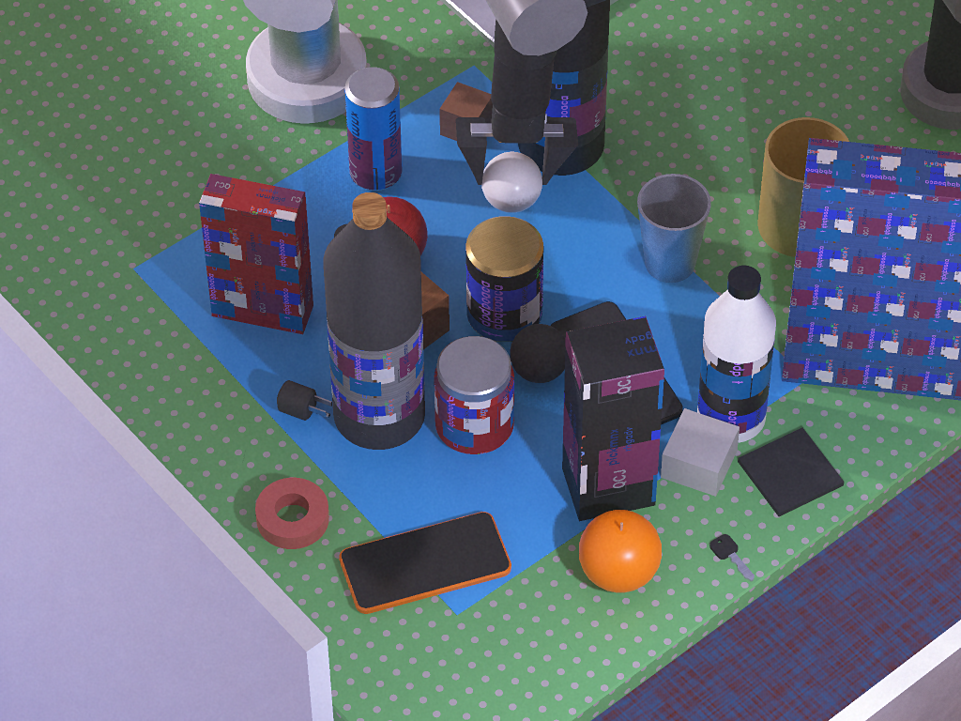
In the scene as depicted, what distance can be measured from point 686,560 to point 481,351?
0.892 ft

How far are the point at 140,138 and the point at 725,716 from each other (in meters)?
0.97

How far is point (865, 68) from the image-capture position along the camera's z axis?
3460mm

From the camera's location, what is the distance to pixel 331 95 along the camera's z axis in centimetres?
339.4

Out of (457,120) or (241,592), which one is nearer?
(241,592)

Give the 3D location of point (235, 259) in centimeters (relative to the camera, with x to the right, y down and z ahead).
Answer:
(-23.4, -9.6, 318.5)

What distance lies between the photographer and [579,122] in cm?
331.4

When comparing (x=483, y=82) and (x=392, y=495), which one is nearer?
(x=392, y=495)

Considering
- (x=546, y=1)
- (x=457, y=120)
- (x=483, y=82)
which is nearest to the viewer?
(x=546, y=1)

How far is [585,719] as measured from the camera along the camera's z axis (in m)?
3.02

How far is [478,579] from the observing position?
307.5 cm

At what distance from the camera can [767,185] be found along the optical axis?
128.38 inches

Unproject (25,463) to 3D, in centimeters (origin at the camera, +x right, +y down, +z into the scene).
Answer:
(-39.3, 8.9, 288.9)

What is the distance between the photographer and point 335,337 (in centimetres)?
306.0

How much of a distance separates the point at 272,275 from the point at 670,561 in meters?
0.47

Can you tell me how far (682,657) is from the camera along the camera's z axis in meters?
3.85

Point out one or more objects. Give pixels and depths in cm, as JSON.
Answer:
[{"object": "box", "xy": [612, 417], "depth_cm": 300.0}, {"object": "can", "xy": [373, 128], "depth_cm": 328.1}]

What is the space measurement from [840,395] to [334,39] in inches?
24.87
